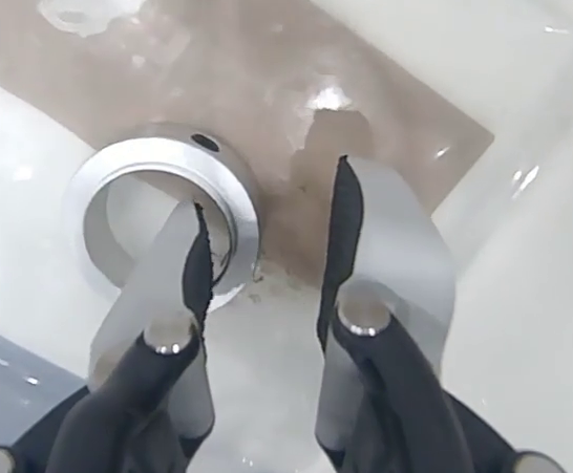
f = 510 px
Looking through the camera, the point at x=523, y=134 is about 12.5 cm away.
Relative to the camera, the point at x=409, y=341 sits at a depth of 8.6 cm.
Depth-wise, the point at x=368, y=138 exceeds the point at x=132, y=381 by 4.6 cm.
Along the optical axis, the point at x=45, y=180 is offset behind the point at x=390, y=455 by 6.0 cm.
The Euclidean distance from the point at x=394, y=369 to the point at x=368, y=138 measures 6.4 cm.
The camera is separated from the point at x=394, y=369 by 8.1 cm.
